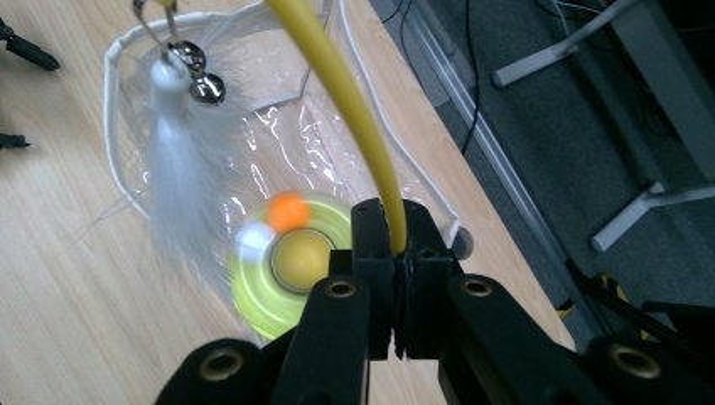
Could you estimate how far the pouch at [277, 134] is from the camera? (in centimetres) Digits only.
47.1
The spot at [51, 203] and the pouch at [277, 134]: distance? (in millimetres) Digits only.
254
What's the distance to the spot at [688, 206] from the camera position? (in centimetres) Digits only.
168.3
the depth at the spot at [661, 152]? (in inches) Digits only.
66.7
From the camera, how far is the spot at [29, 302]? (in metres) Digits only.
0.364
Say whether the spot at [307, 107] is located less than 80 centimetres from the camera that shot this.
yes
